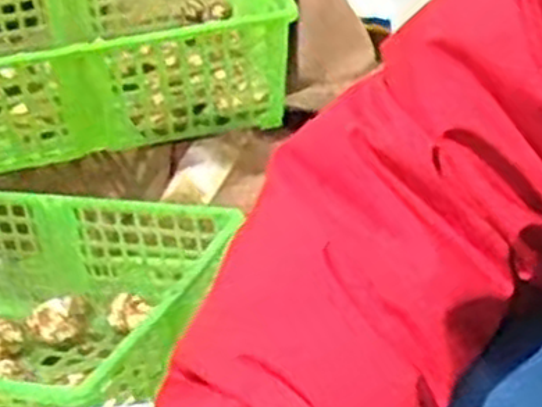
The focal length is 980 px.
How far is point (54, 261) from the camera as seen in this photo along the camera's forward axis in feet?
2.529

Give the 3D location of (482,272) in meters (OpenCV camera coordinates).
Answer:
(0.070, 0.023, 0.319)

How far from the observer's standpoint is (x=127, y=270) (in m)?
0.740

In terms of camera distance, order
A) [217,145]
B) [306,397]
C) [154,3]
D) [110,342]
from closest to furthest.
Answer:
[306,397] → [110,342] → [217,145] → [154,3]

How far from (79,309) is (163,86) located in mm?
183

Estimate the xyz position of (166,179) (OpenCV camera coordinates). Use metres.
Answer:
(-0.087, -0.019, 0.818)

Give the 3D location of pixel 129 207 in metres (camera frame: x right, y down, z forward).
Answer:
(-0.103, 0.004, 0.725)

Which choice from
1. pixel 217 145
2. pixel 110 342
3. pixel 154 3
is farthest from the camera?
pixel 154 3

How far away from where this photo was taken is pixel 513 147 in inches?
12.35

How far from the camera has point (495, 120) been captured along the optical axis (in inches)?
12.38

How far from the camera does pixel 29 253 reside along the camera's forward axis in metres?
0.784

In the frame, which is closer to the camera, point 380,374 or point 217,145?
point 380,374

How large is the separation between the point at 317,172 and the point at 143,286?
0.420 meters

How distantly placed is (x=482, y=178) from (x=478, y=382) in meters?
0.076

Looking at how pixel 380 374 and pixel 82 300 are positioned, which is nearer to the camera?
pixel 380 374

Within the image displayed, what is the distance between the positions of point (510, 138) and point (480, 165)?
1.3 centimetres

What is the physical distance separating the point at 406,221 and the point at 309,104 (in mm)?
663

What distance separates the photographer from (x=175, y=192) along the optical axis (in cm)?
82.4

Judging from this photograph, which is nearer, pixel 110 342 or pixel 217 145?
pixel 110 342

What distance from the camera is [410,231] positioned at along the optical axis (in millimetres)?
318

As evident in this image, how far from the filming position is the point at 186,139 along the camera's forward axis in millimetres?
797

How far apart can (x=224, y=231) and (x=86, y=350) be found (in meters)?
0.154

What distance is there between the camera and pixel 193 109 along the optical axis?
0.784 metres
